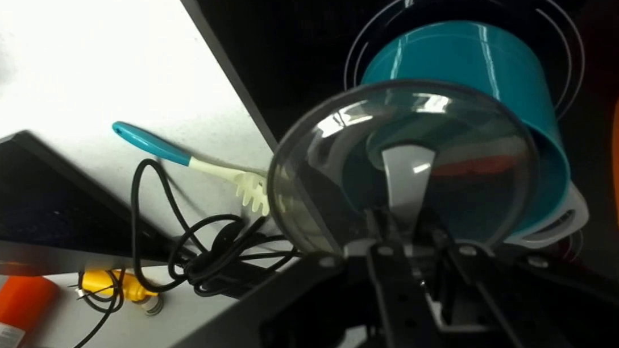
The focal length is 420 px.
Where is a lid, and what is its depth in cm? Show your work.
Location: (433, 117)
Endpoints: (269, 170), (537, 159)
Apparent span = sqrt((537 - 269)^2 + (170 - 159)^2) = 268 px
True span: about 10.5 cm
Depth = focal length * true span / apparent span = 420 * 10.5 / 268 = 16.5 cm
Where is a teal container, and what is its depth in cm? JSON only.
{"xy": [466, 53], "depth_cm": 20.6}
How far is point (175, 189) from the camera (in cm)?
43.4
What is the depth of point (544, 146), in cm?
19.4
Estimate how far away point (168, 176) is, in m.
0.418
